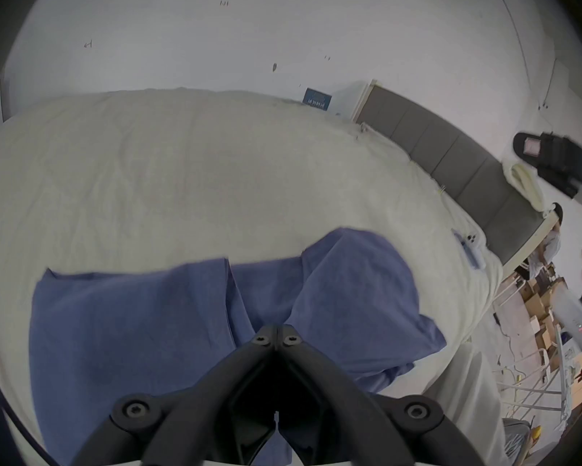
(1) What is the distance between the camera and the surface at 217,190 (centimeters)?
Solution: About 28.0 centimeters.
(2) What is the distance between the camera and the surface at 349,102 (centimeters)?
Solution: About 113.5 centimeters.
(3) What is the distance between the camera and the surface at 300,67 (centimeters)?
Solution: About 88.2 centimeters.
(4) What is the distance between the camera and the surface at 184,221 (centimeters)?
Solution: About 22.2 centimeters.
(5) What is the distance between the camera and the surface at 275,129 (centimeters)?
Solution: About 53.5 centimeters.
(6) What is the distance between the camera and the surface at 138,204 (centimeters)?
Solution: About 21.1 centimeters.
